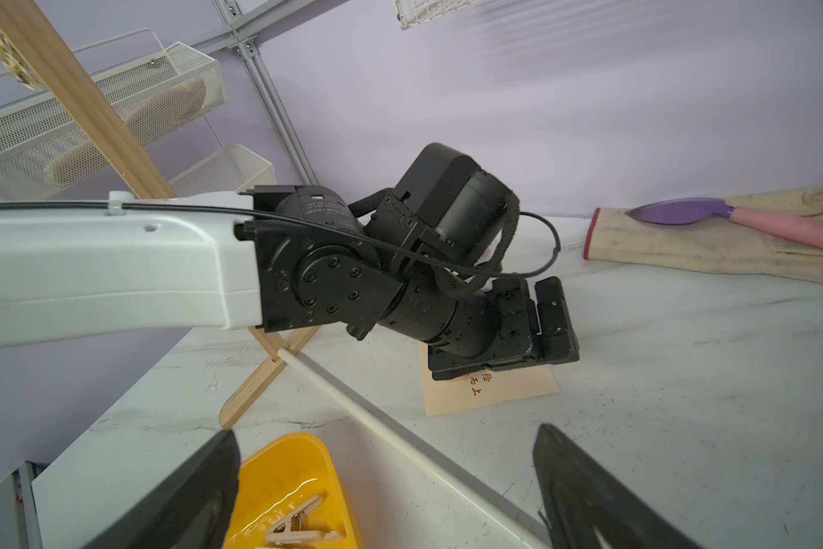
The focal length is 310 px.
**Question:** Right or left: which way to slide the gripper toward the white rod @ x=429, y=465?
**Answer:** Right.

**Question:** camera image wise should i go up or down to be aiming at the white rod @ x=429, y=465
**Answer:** Down.

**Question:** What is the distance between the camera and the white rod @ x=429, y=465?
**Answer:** About 29.4 cm.

